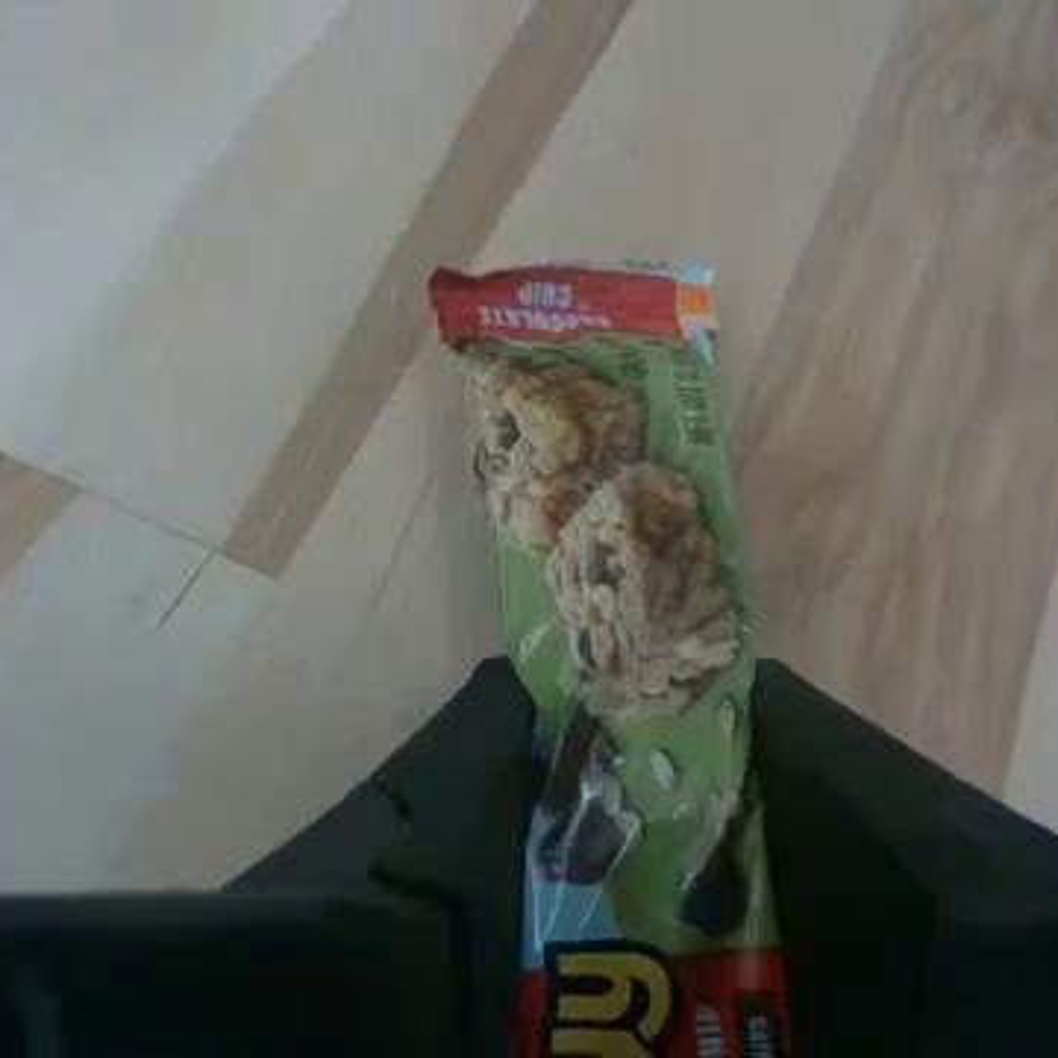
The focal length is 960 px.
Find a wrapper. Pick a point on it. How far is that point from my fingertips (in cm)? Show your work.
Where the fingertips would meet: pixel (627, 699), depth ≈ 10.9 cm
Wrapper: pixel (580, 342), depth ≈ 11.0 cm
Forward = object depth - fingertip depth = 11.0 - 10.9 = 0.1 cm
Right of the fingertips ≈ -0.5 cm
Down from the fingertips ≈ -4.1 cm
Distance = √(forward² + right² + down²) = √(0.1² + (-0.5)² + (-4.1)²) = 4.1 cm
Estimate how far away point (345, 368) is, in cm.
12.7
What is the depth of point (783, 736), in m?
0.085
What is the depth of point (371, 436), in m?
0.123
